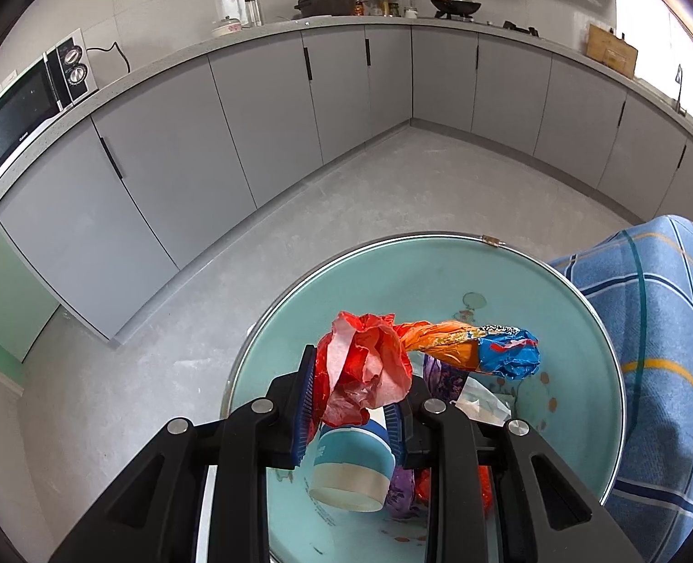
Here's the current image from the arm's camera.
how far between the basin at (437, 267) and the wrapper at (369, 367)
=> ~5 in
What's the spatial distance between the point at (393, 149) and the point at (419, 307)?
=> About 58 in, straight-line.
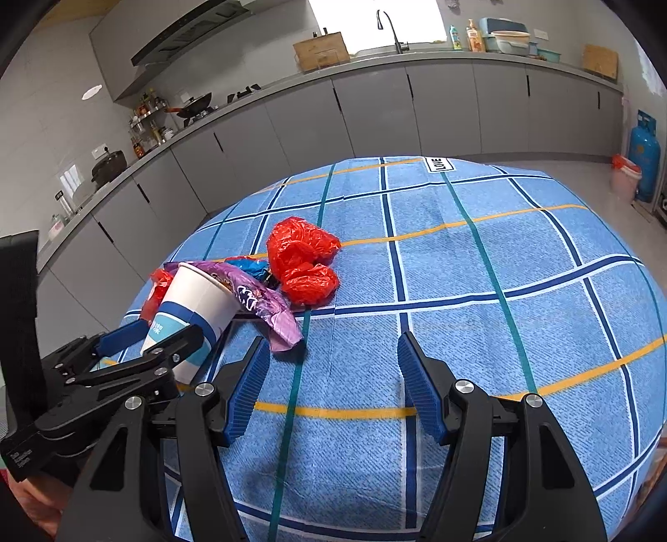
how far between the tilted cup at (196, 309) and the purple wrapper at (267, 307)
=> ~2 in
What's the spatial distance between the blue checked cloth at (459, 355) and the bench at (480, 271)?
=> About 3 in, straight-line.
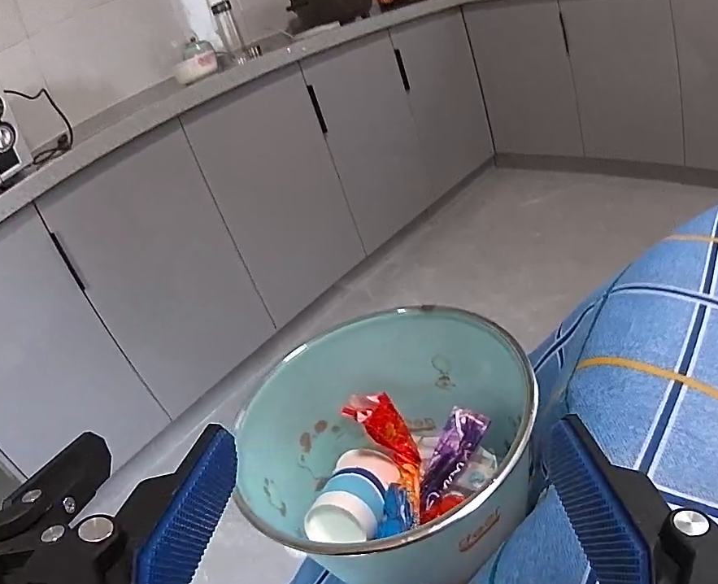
how far between the point at (248, 380) and the bowl at (435, 349)
=> ~42 in
What's the spatial distance between the point at (598, 185) and the point at (657, 163)?
=> About 10 in, straight-line.
